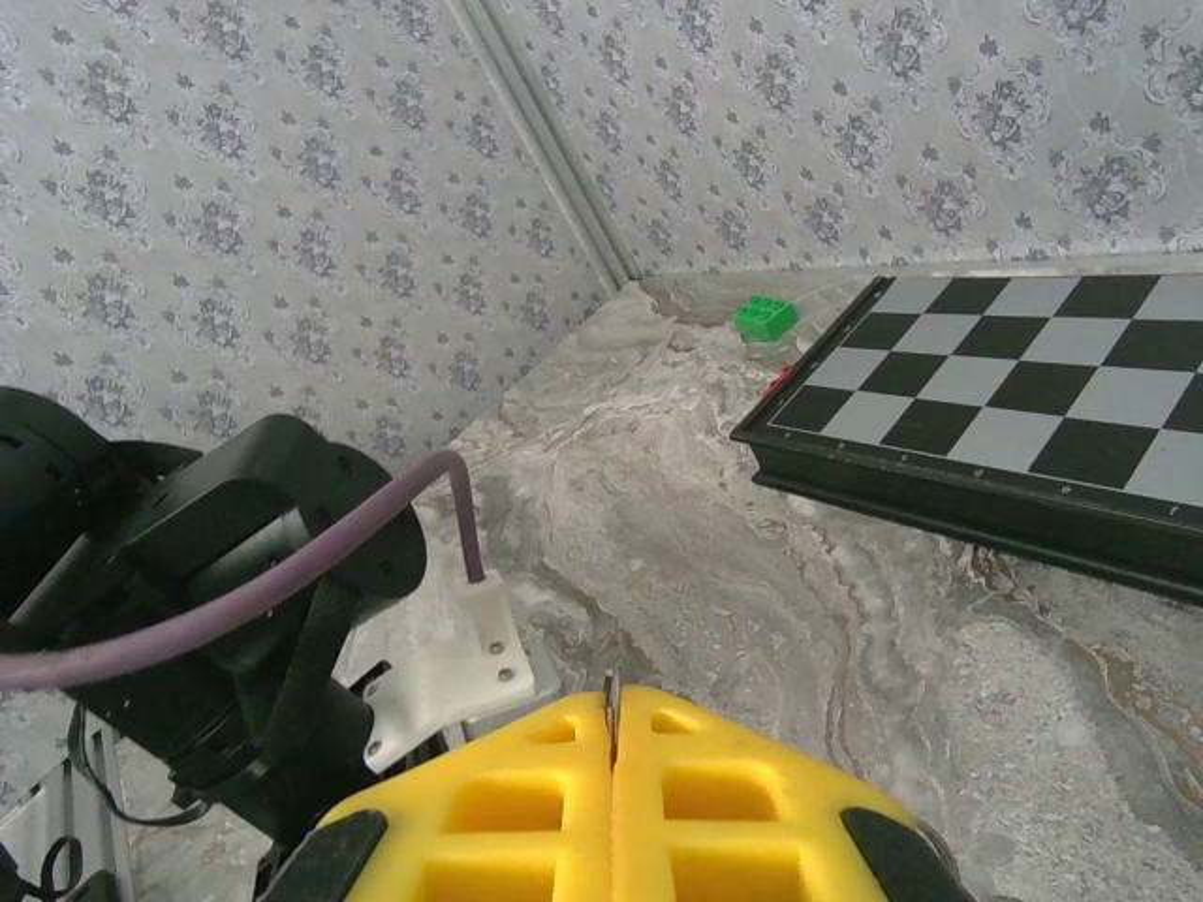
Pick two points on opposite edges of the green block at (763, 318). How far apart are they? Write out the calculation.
Physical size ≈ 5.1 cm
Edges: (735, 312), (792, 325)
Size in pixels = √((792 − 735)² + (325 − 312)²) = 58 px
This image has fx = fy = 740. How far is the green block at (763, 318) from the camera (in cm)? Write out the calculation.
Depth = focal length × physical size / size in pixels = 740 × 5.1 / 58 = 65.1 cm
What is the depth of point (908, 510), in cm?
39.7
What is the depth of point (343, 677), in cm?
55.1
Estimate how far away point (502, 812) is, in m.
0.073
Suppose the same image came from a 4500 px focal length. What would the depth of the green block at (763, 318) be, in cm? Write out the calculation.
Depth = focal length × physical size / size in pixels = 4500 × 5.1 / 58 = 395.7 cm
